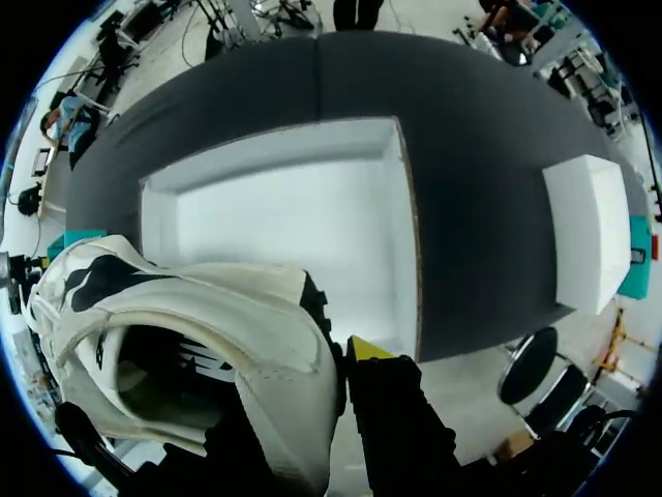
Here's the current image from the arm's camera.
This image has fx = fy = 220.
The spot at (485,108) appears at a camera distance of 28.1 cm.
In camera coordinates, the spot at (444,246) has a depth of 30.6 cm.
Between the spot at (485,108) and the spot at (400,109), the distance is 19.9 cm.
